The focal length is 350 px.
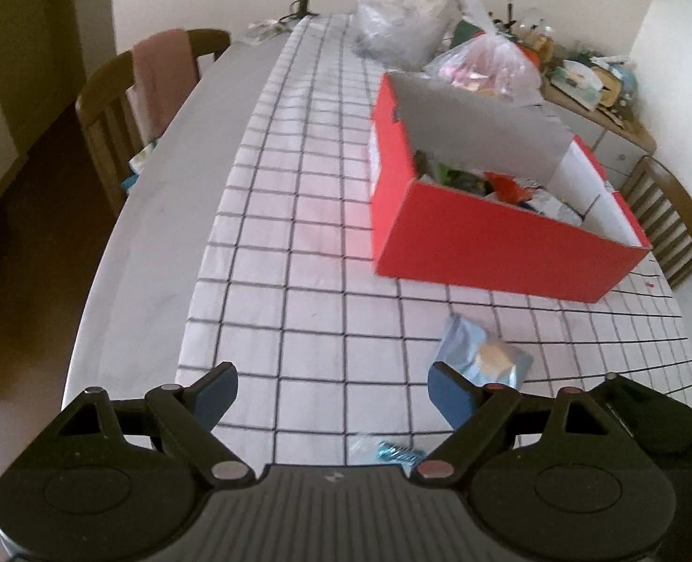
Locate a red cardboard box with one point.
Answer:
(500,248)

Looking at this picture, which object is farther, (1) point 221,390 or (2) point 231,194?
(2) point 231,194

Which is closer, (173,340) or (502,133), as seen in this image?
(173,340)

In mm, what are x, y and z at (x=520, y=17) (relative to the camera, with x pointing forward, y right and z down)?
(760, 557, -822)

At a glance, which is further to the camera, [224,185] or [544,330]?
[224,185]

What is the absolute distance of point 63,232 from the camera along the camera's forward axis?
1153 mm

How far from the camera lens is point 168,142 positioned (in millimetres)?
374

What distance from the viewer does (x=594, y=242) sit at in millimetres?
243

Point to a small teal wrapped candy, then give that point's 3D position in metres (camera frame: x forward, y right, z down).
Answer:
(397,453), at (0.212, 0.035, 0.115)

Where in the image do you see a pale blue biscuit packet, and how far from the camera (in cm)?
(482, 354), 25.9 cm

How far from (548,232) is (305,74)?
49.9 cm

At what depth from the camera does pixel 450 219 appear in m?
0.240

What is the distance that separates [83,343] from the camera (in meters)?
0.217

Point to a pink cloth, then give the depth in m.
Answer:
(159, 93), 0.612 m

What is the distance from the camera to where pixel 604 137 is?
2.697ft

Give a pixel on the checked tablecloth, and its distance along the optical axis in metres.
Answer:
(318, 233), 0.321 metres

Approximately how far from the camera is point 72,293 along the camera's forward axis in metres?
1.011

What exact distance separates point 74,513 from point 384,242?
261 millimetres

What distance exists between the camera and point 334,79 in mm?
545

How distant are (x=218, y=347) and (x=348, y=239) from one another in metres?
0.152

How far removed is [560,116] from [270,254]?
947 millimetres

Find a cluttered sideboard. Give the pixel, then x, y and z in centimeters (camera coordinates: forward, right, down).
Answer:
(594,88), at (74.6, 76.4, -58.5)

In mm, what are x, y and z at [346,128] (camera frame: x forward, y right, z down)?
(442, 2, -205)
